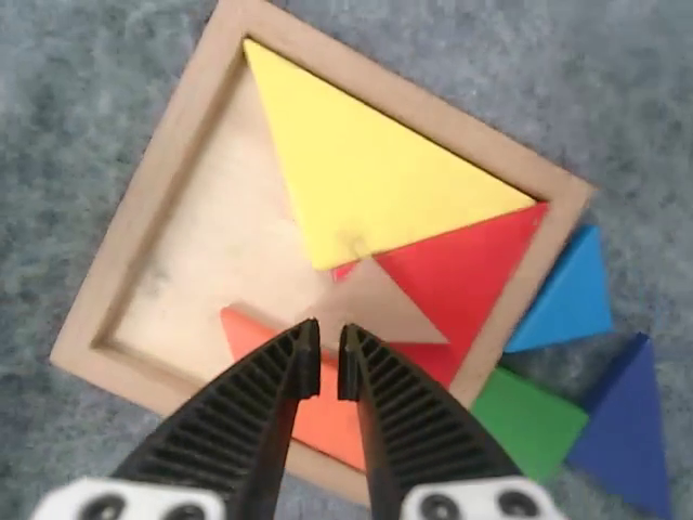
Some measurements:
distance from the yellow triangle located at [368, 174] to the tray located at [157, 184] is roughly 6.4 cm
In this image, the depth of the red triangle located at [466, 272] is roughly 15.1 cm.
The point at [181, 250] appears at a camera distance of 15.5 cm.
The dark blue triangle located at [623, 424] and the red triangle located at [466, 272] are 7.3 cm apart.
